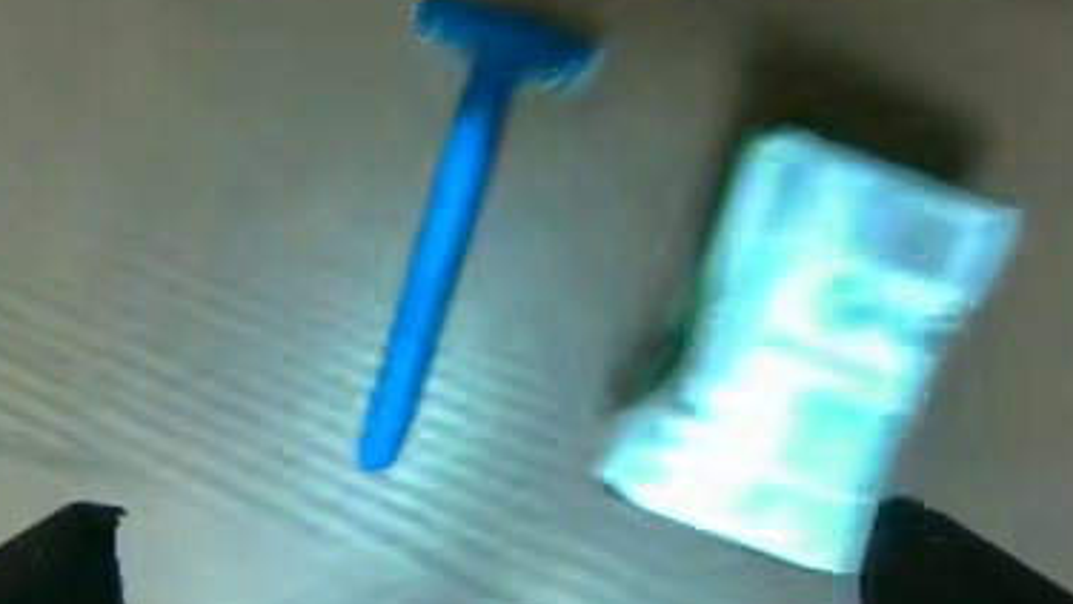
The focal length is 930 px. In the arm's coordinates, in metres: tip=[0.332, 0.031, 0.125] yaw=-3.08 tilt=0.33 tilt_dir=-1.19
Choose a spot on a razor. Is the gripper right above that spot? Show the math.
Razor: at (467, 221)
Spot straight below the gripper: (525, 280)
Offset right in the picture ≈ -0.014 m
Offset up in the picture ≈ 0.015 m
Picture right, in the arm's axes = (cos(yaw), sin(yaw)) = (cos(-3.08), sin(-3.08)) = (-0.998, -0.062)
Picture up, in the arm's axes = (-sin(yaw), cos(yaw)) = (0.062, -0.998)
Move = offset right × picture right + offset up × picture up = -0.014 × (-0.998, -0.062) + 0.015 × (0.062, -0.998) = (0.015, -0.014) m
Target = tip + move = (0.332, 0.031) + (0.015, -0.014) = (0.347, 0.017) m
Distance to move = √(0.015² + (-0.014)²) = 0.021 m
Lined up (within 0.02 m)? 0.021 ≥ 0.02, so no
